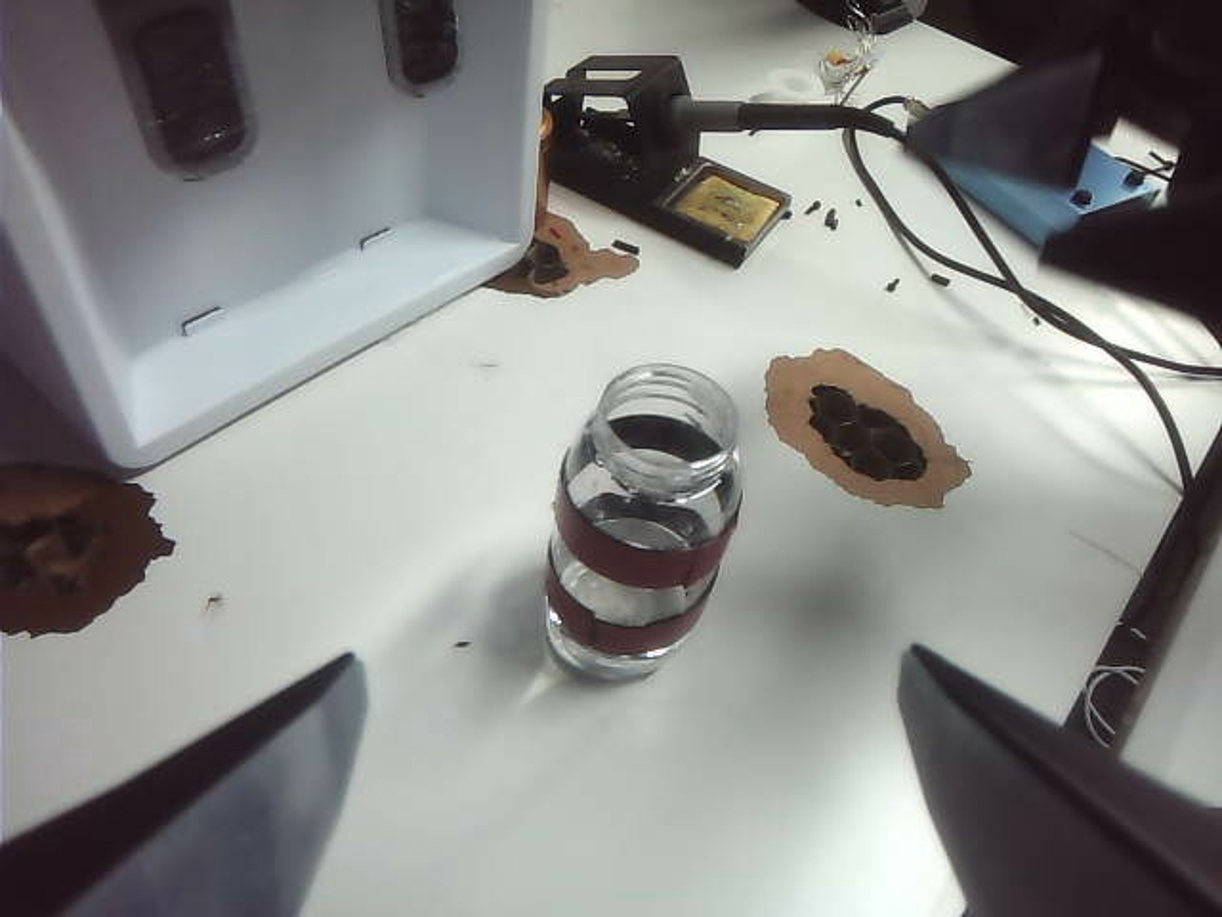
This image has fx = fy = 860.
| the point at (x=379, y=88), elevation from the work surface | 4 inches |
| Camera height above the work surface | 13 inches |
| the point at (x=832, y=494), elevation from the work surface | 0 inches |
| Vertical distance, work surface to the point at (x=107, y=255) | 3 inches |
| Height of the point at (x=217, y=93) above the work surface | 6 inches |
